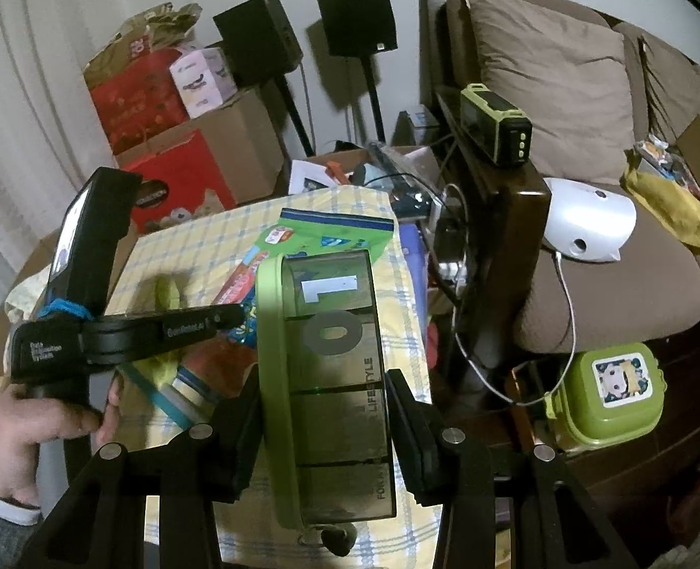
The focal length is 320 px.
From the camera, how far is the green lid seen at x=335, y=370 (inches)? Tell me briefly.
From the lens, the green lid seen at x=335, y=370 is about 3.8 inches away.

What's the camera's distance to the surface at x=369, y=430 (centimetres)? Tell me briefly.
The camera sees the surface at x=369, y=430 at a depth of 9.0 centimetres.

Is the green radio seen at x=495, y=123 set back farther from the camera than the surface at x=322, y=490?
Yes.

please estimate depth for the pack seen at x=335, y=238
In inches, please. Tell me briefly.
The estimated depth of the pack seen at x=335, y=238 from the camera is 11.7 inches.

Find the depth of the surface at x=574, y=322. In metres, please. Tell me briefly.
Seen from the camera, the surface at x=574, y=322 lies at a depth of 0.414 metres.

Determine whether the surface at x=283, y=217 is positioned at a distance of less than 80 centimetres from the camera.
Yes.

